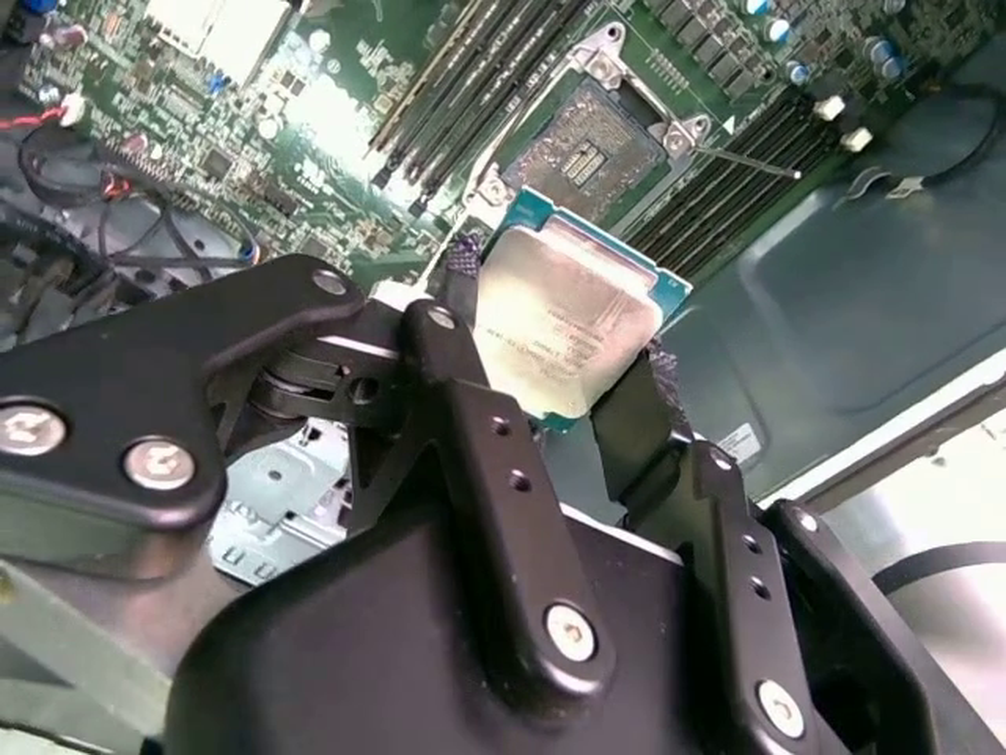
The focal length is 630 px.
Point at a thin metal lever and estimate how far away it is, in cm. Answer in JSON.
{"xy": [752, 161], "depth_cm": 28.5}
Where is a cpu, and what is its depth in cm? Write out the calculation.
Pixel: (565, 321)
Opposite edges: (479, 269), (629, 361)
Size in the image = sqrt((629 - 479)^2 + (361 - 269)^2) = 176 px
Physical size: about 4.1 cm
Distance from the camera = focal length * physical size / size in the image = 630 * 4.1 / 176 = 14.7 cm
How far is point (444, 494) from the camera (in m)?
0.083
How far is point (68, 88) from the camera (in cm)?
27.8
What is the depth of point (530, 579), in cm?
6.5
